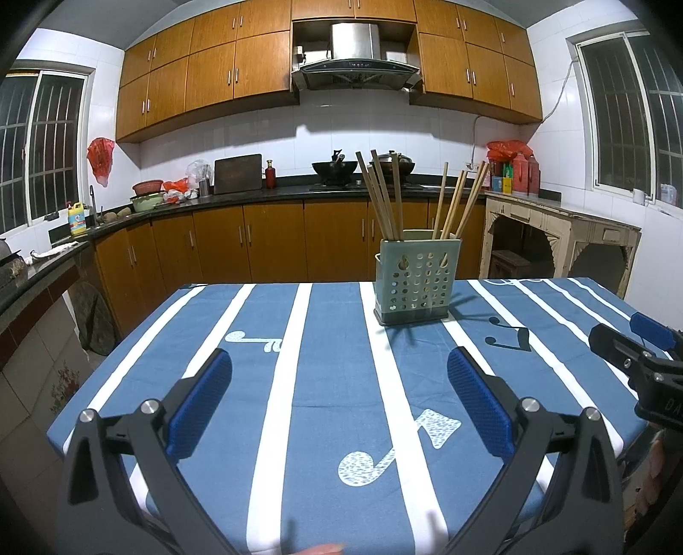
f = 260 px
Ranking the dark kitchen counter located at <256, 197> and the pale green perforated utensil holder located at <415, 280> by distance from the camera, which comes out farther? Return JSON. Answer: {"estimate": "dark kitchen counter"}
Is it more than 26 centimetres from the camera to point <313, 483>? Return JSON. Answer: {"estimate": false}
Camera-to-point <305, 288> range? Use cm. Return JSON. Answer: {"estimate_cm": 55.8}
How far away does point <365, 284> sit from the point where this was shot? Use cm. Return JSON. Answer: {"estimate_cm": 56.9}
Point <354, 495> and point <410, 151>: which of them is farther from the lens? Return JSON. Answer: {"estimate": "point <410, 151>"}
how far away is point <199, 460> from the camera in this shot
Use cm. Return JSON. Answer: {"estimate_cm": 18.4}
